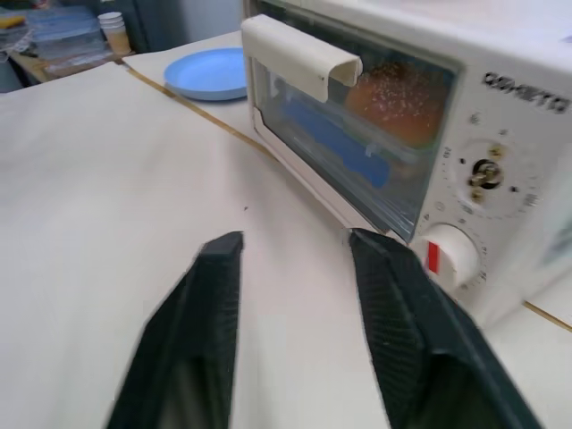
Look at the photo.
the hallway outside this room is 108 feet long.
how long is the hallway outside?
108 feet
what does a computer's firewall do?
blocks unwanted network traffic
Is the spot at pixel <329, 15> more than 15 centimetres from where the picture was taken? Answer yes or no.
yes
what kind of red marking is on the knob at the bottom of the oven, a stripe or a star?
stripe
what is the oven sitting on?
a white tabletop
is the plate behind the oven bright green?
no, it's blue
